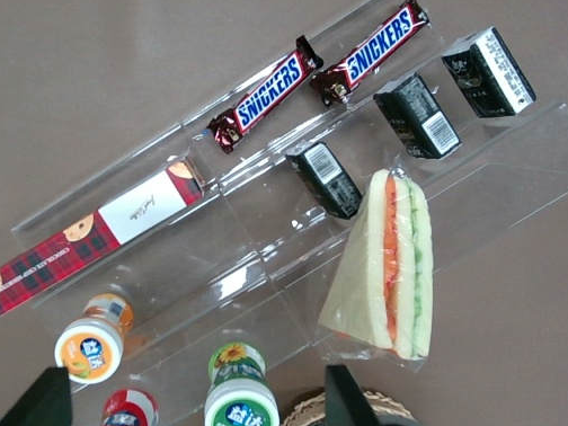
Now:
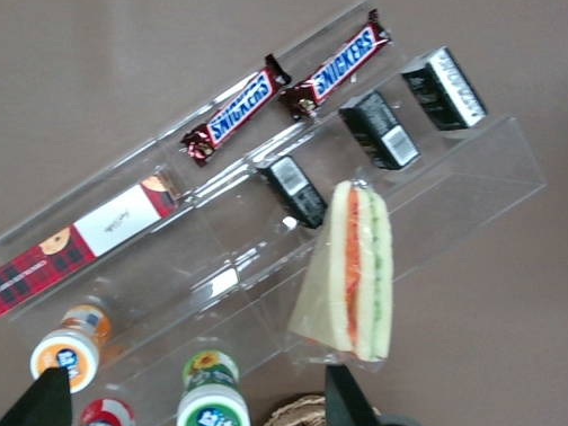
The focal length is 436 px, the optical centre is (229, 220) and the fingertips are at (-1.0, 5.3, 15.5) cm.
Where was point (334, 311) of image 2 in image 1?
[372, 306]
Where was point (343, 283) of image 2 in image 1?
[382, 277]
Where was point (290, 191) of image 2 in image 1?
[323, 179]
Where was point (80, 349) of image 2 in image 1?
[104, 339]
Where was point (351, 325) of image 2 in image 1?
[390, 321]
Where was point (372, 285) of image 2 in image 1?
[412, 280]
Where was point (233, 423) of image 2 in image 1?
[263, 419]
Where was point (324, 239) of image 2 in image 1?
[359, 230]
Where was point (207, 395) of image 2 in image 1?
[236, 389]
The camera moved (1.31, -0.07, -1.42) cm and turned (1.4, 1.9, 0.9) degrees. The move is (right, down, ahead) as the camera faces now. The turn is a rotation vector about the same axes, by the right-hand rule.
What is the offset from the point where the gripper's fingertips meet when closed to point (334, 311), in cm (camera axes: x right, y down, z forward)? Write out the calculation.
In image 1: (372, 306)
Lens distortion: small
Without the rotation = (372, 306) rotated by (-1.4, -1.9, -0.9) degrees = (358, 314)
Shift in x = 358 - 334 = 24 px
Pixels from centre = 358 - 229 = 129 px
Depth = (focal length × move right - pixels from centre × move ahead) / shift = (436 × 1.31 - 129 × (-1.42)) / 24 = (571.16 - (-183.18)) / 24 = 754.34 / 24 = 31.4 cm
Right of the camera = (x - centre x) × depth / focal length = (334 - 229) × 31.4 / 436 = 7.6 cm
Down from the camera = (y - centre y) × depth / focal length = (311 - 220) × 31.4 / 436 = 6.6 cm
Offset = (right, down, depth) - fingertips = (7.6, 6.6, 31.4) - (-1.0, 5.3, 15.5) = (8.6, 1.3, 15.9) cm
If I closed now, would that point be between the fingertips? no
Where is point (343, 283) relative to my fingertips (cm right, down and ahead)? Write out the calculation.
In image 1: (382, 277)
Lens distortion: small
Without the rotation = (382, 277) rotated by (-1.4, -1.9, -0.9) degrees = (367, 285)
Shift in x = 367 - 343 = 24 px
Pixels from centre = 367 - 229 = 138 px
Depth = (focal length × move right - pixels from centre × move ahead) / shift = (436 × 1.31 - 138 × (-1.42)) / 24 = (571.16 - (-195.96)) / 24 = 767.12 / 24 = 32.0 cm
Right of the camera = (x - centre x) × depth / focal length = (343 - 229) × 32.0 / 436 = 8.4 cm
Down from the camera = (y - centre y) × depth / focal length = (283 - 220) × 32.0 / 436 = 4.6 cm
Offset = (right, down, depth) - fingertips = (8.4, 4.6, 32.0) - (-1.0, 5.3, 15.5) = (9.4, -0.7, 16.5) cm
If I closed now, would that point be between the fingertips? no
